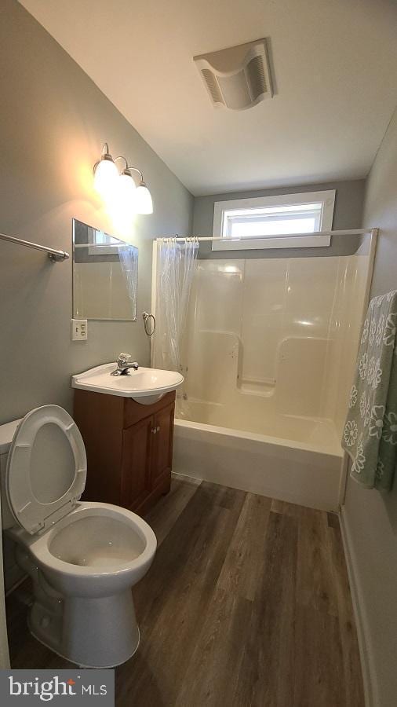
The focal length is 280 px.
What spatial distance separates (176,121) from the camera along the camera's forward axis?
5.89 ft

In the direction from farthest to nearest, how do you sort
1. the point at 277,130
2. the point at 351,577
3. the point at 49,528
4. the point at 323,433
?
the point at 323,433
the point at 277,130
the point at 351,577
the point at 49,528

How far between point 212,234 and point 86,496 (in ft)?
8.25

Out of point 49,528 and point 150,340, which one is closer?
point 49,528

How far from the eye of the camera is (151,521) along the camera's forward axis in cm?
170

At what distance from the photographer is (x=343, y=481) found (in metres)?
1.79

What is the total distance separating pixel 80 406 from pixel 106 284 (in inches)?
30.1

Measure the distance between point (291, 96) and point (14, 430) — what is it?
7.13 ft

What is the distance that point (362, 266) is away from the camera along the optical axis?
2010mm

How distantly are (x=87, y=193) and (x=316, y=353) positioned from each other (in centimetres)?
209

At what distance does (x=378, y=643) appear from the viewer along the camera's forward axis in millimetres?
949

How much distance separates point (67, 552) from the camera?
3.65 ft

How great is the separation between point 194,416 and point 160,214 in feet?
5.97

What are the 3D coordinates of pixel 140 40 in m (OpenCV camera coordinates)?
(-0.27, -1.44, 1.29)

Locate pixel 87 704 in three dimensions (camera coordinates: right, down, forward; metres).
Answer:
(-0.32, 1.00, 0.81)

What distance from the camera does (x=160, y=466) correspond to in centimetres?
186

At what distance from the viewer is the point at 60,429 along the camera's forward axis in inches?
46.7

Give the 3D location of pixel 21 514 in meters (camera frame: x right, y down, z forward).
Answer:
(-0.62, 0.56, 0.99)

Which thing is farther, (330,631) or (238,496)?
(238,496)

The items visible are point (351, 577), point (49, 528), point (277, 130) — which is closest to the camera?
point (49, 528)

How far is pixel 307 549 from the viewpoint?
155cm

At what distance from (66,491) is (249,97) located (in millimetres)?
2148

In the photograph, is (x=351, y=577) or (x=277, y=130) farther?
(x=277, y=130)
